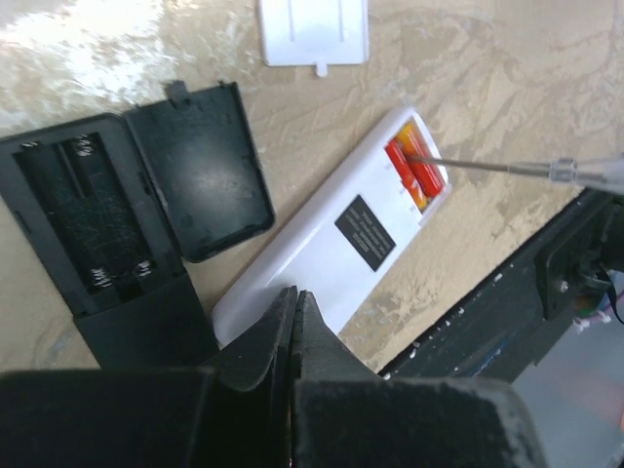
Q: which of pixel 213,303 and pixel 392,374 does the camera see from farther away
Tell me briefly.
A: It would be pixel 392,374.
Q: Give me the depth of pixel 237,27. Tell me briefly.
A: It's roughly 0.133 metres from the lens.
Q: What's the camera depth reading for pixel 17,69? Tell me briefly.
A: Depth: 0.104 metres.
Q: Is pixel 540,210 in excess of 0.2 metres from the lens?
A: yes
